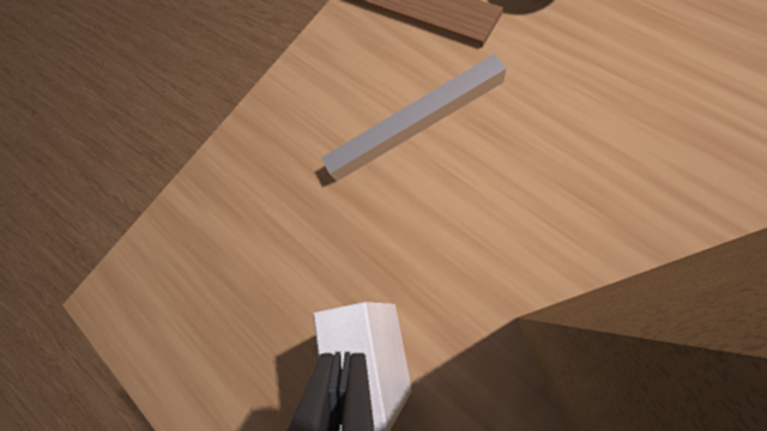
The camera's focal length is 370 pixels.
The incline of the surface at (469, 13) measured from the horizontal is 0°.
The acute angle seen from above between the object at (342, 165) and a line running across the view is 29°.
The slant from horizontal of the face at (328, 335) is 0°.
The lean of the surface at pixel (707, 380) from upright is 0°.
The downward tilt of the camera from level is 72°.
